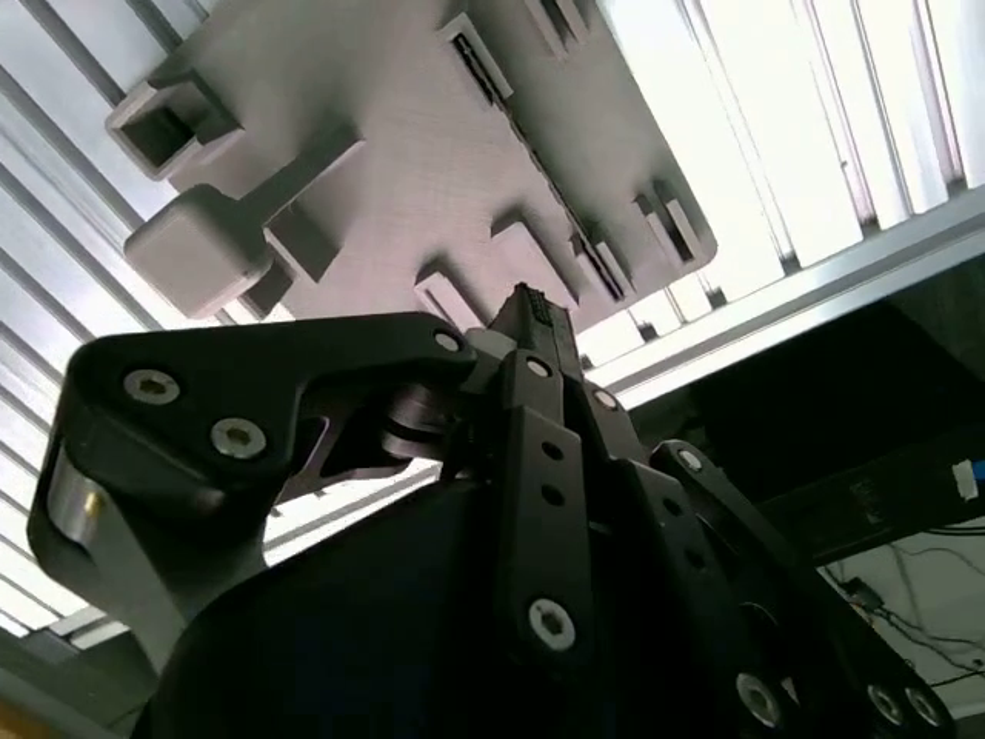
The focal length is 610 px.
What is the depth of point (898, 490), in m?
0.97
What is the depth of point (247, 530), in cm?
7.4
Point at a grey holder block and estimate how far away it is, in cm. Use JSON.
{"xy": [170, 123], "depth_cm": 26.6}
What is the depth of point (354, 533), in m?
0.07
